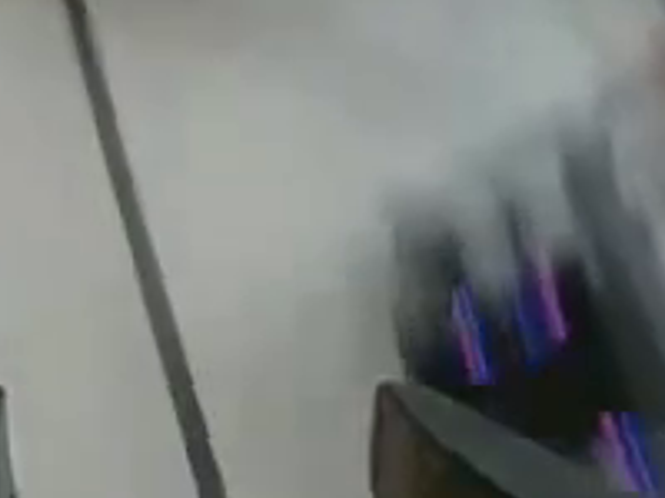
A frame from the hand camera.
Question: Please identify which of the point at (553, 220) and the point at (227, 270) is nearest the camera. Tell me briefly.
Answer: Pretty sure it's the point at (227, 270).

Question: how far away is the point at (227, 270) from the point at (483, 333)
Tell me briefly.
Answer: Straight line: 0.69 m.

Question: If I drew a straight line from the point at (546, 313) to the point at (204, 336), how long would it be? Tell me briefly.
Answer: Best guess: 0.87 m.

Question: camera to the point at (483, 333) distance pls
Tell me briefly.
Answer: That's 2.67 m.

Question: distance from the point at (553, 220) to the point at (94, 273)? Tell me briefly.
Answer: Best guess: 1.20 m.

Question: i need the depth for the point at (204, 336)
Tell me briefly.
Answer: Its depth is about 2.13 m.

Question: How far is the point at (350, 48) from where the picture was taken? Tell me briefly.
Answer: I'd say 3.35 m.

